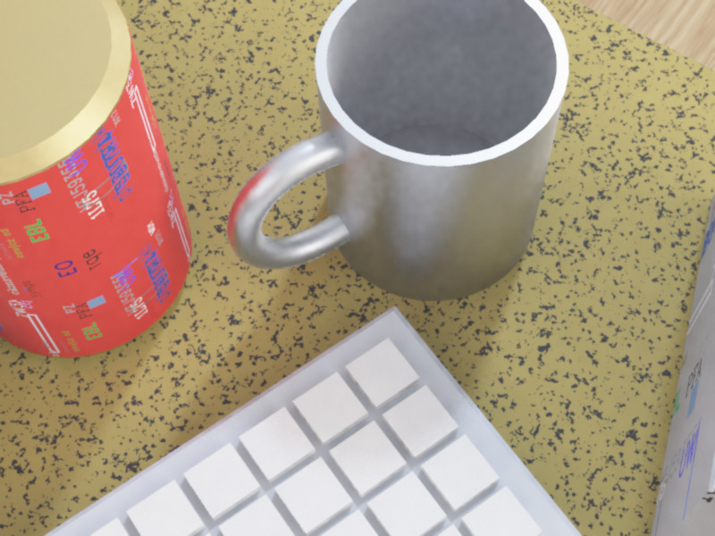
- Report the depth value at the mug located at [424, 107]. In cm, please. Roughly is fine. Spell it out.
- thirty-nine centimetres
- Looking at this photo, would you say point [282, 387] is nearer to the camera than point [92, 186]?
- no
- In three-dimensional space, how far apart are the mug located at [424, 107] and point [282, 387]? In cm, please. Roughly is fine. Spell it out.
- eleven centimetres
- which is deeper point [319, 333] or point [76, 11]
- point [319, 333]
